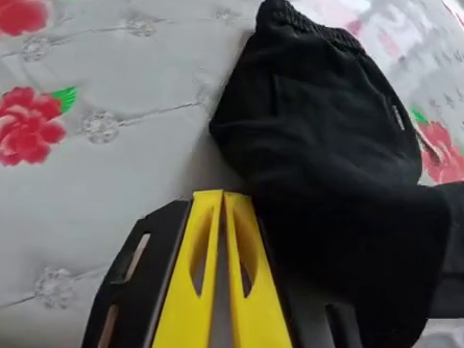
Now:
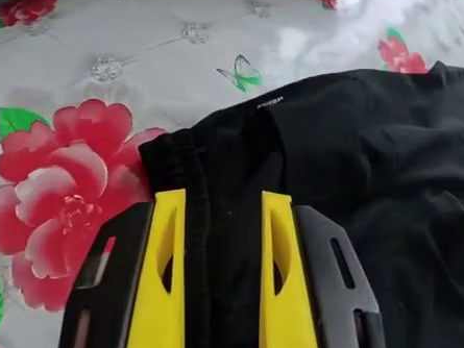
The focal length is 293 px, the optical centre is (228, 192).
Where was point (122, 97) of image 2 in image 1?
out of view
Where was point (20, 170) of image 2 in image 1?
out of view
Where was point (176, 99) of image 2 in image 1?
out of view
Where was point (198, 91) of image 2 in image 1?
out of view
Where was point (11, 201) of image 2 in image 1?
out of view
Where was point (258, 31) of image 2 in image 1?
out of view
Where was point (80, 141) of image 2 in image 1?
out of view
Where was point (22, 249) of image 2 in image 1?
out of view
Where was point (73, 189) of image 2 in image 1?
out of view
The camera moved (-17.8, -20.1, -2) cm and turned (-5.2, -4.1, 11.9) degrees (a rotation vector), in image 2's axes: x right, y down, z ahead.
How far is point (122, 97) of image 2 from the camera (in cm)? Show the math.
Match in image 1: out of view, so can't triangulate
Depth ≈ 27.9 cm
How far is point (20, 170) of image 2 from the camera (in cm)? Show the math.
Match in image 1: out of view, so can't triangulate
Depth ≈ 23.3 cm
